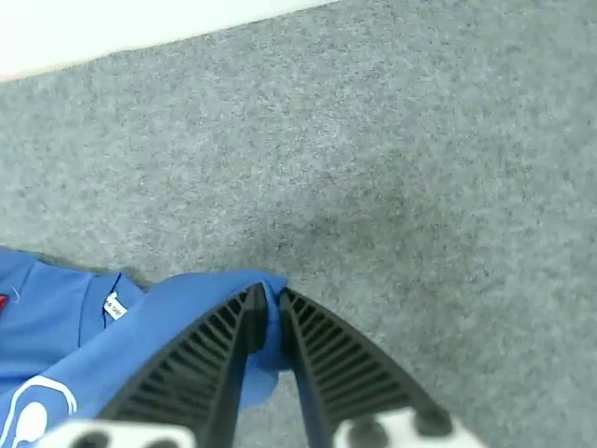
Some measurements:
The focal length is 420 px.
Along the viewing direction, how far away is the surface at (464, 26)? Answer in cm. Number only.
Answer:
38
Along the viewing direction, how far away is the surface at (346, 220)? Answer in cm. Number only.
Answer:
33
Along the viewing direction, how far away is the surface at (389, 252)? Answer in cm. Number only.
Answer:
32
